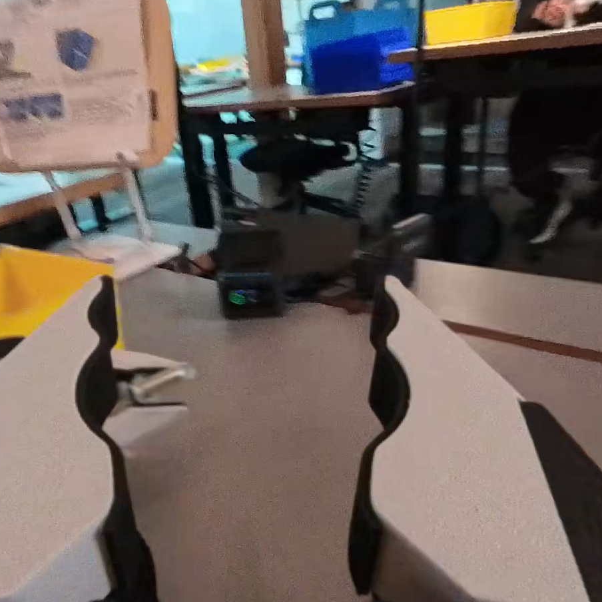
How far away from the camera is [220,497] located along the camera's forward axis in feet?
1.225

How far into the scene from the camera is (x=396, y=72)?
1.998 meters

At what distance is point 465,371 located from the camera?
101 millimetres

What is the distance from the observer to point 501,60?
66.65 inches

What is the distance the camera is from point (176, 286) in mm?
745

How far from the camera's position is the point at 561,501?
0.076 metres

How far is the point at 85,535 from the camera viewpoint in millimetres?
65

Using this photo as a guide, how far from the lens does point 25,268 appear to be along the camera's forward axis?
1.991 ft
